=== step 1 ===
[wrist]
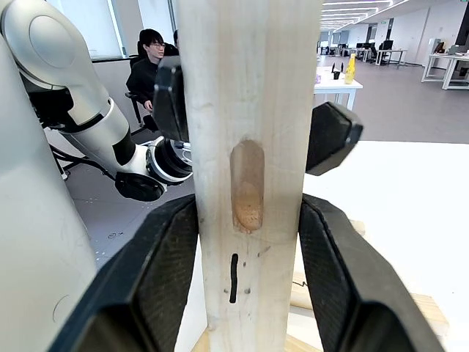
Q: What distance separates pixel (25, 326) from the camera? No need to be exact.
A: 6 in.
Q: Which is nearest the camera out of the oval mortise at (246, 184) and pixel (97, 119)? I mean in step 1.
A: The oval mortise at (246, 184).
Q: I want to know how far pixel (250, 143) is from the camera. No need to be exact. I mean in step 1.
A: 3 in.
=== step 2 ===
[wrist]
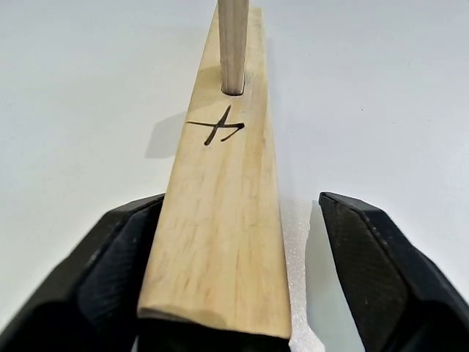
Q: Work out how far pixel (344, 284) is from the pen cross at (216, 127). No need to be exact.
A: 3 in.
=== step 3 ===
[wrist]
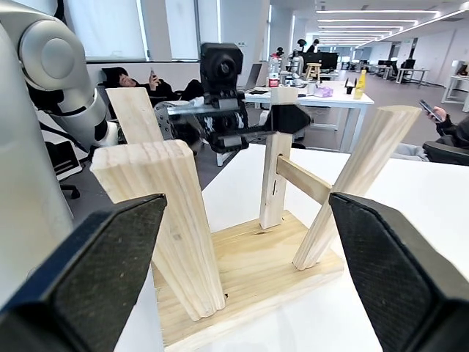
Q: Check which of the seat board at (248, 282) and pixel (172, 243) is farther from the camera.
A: The seat board at (248, 282).
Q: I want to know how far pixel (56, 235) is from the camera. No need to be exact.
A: 8 in.
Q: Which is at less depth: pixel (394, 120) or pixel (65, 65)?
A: Pixel (394, 120).
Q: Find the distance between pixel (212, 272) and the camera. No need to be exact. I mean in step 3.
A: 8 in.
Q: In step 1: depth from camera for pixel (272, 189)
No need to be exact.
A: 3 in.
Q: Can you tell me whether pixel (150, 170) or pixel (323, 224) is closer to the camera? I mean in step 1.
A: Pixel (323, 224).
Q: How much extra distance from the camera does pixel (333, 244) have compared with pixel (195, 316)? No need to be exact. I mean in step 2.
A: 1 in.
